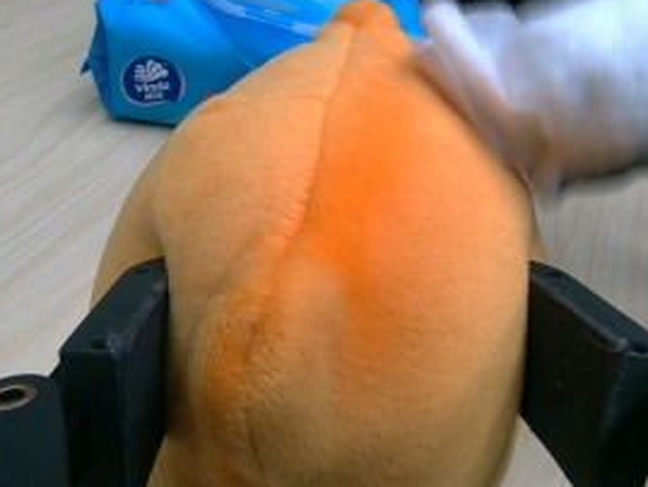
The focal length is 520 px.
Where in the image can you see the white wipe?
(593, 80)

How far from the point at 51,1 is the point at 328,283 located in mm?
470

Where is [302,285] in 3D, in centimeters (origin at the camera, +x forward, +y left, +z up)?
(7.3, 0.3, -0.6)

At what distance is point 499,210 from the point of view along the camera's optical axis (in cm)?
8.1

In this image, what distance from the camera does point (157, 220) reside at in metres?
0.088

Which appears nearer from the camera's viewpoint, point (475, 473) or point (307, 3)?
point (475, 473)

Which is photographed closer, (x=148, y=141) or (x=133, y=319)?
(x=133, y=319)

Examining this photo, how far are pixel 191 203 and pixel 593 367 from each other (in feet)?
0.209

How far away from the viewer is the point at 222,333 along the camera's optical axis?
0.238ft

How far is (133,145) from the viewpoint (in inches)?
11.79

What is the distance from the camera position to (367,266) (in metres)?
0.074

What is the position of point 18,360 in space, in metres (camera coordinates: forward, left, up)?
(0.190, 0.116, -0.044)

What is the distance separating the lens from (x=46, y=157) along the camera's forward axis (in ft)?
0.917

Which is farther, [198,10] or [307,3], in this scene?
[307,3]

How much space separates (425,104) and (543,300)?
0.037 meters

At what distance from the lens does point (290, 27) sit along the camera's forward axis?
0.294 meters

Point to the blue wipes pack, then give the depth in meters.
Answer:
[193,39], 0.281 meters

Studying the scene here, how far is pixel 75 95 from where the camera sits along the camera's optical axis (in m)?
0.330

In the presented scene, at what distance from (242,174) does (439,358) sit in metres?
0.039
